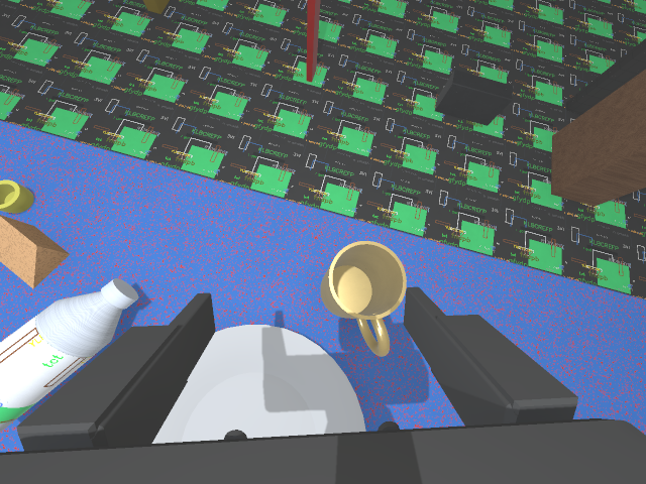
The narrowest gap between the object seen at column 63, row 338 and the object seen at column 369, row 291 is 19.2 cm.
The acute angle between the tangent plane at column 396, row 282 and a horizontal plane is 90 degrees.
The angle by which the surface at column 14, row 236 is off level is 38 degrees.
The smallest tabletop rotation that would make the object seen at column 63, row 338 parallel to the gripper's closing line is 42 degrees.
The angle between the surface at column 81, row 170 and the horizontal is 0 degrees.
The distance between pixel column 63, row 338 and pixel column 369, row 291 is 29.7 cm.
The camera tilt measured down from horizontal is 74 degrees.
